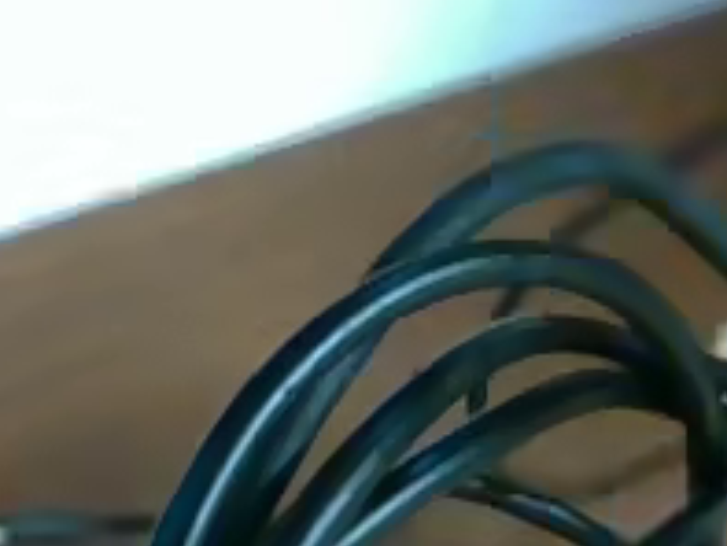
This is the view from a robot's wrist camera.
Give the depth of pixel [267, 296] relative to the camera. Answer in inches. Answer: 26.8 inches or so.
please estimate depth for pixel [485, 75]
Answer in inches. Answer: 33.5 inches from the camera.
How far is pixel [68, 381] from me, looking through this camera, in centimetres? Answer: About 61.3 centimetres.
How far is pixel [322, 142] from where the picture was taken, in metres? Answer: It's roughly 0.786 metres from the lens.
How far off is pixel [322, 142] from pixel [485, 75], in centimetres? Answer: Around 13.3 centimetres, point to point.
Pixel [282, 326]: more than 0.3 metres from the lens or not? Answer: yes
